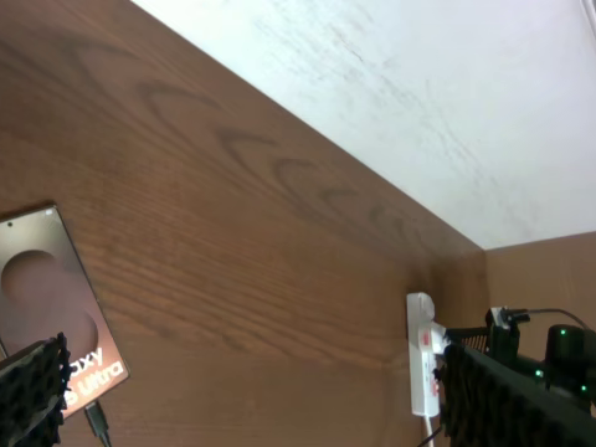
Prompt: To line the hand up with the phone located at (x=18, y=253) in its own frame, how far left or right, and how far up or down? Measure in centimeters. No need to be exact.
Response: The gripper should go 19 centimeters left and 9 centimeters down.

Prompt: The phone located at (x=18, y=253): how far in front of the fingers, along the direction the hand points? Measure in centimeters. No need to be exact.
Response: About 20 centimeters.

